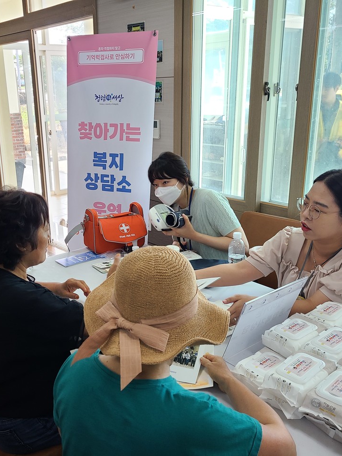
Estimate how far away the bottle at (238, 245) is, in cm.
186.2
